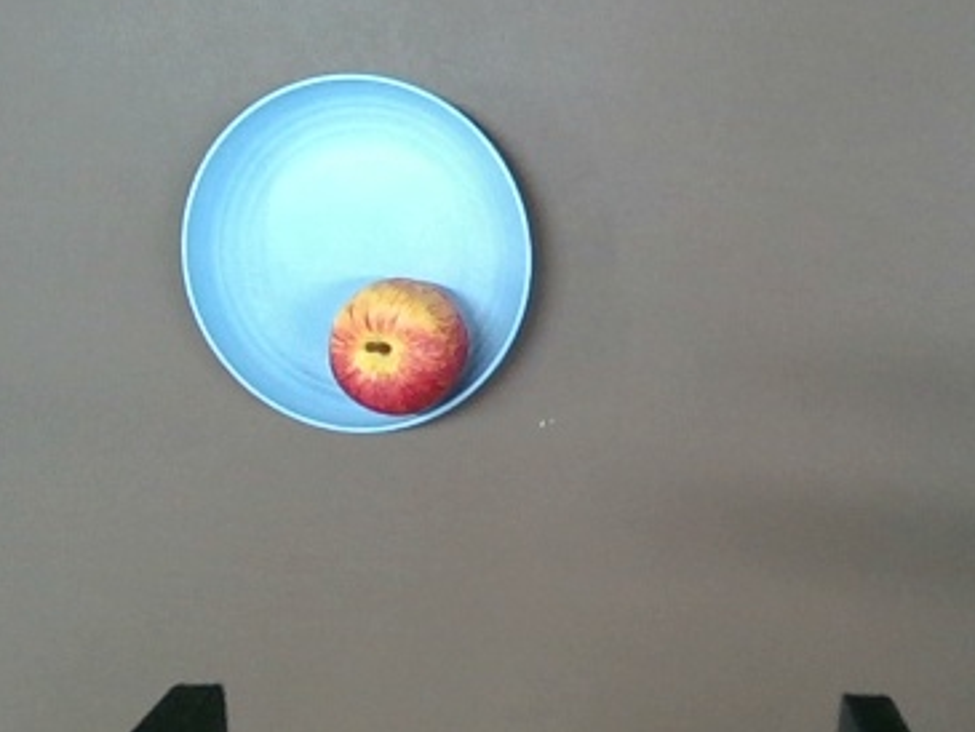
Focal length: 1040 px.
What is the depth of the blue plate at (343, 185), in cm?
58.6
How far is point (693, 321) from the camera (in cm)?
59.5
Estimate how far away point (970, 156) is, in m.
0.57
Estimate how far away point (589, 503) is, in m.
0.62
